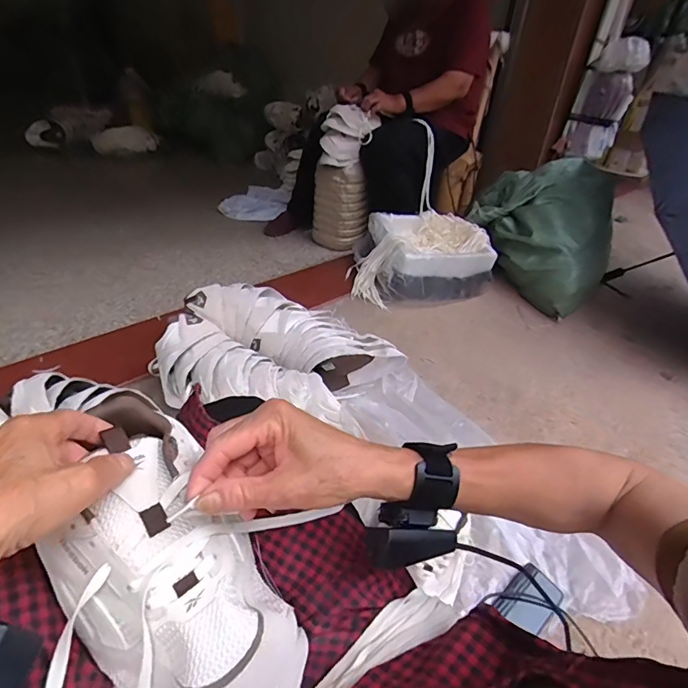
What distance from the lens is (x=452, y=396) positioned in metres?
1.12

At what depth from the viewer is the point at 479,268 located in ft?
4.71

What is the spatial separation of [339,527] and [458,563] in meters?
0.44

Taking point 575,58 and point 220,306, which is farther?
point 575,58

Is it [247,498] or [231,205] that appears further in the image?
[231,205]

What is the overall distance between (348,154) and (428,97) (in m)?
0.30

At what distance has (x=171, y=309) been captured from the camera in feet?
3.94

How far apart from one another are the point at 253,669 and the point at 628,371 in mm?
1373

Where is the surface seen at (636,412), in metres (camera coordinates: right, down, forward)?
(0.779, 0.183, 1.198)

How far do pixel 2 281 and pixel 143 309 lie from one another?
0.40 metres

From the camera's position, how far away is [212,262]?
1.40m

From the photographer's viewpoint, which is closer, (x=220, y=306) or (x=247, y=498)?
(x=247, y=498)

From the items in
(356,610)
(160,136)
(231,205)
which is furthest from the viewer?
(160,136)

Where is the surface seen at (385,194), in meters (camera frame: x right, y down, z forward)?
(0.138, -0.494, 1.493)

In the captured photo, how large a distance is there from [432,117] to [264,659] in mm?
1480

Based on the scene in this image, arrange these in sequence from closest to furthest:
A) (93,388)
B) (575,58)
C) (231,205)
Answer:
(93,388), (575,58), (231,205)

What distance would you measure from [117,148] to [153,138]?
0.794 ft

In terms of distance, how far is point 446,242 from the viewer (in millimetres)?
1459

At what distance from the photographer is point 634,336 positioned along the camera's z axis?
1497 mm

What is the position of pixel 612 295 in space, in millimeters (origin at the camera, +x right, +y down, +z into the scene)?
(971, -176, 1632)

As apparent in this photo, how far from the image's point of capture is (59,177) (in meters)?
2.26

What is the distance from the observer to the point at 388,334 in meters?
1.29

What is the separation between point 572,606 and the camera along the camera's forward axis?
2.538 ft
